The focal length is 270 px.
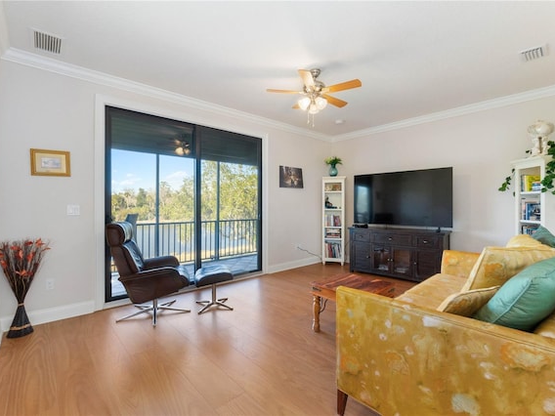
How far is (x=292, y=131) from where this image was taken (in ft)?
16.1

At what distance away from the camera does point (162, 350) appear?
7.05 ft

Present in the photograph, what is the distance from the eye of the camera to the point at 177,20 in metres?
2.10

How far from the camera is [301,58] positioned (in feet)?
8.53

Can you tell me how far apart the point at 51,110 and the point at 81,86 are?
1.30 ft

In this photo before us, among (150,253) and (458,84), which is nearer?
(458,84)

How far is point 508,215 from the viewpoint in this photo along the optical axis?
366cm

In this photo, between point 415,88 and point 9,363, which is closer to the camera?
point 9,363

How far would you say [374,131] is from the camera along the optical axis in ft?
16.3

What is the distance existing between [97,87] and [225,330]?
2.88m

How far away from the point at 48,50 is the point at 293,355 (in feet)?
11.2

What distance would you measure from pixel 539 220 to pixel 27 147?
538 cm

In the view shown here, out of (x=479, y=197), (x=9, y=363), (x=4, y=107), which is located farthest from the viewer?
(x=479, y=197)

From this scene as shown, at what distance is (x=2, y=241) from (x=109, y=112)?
1631 millimetres

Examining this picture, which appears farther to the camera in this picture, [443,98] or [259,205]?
[259,205]

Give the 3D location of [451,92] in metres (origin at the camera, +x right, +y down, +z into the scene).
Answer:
(2.18, -1.45, 3.42)

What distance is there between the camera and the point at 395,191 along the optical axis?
439 centimetres

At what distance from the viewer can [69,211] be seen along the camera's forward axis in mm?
2771

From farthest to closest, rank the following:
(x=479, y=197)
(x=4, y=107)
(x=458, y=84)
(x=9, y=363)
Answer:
(x=479, y=197), (x=458, y=84), (x=4, y=107), (x=9, y=363)

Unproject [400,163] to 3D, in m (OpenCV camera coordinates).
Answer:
(2.10, -0.76, 4.68)

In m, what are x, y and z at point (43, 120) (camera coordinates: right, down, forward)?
(-2.28, -0.85, 2.63)

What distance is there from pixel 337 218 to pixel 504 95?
9.77 ft

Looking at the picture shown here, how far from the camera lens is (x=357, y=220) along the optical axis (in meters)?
4.82
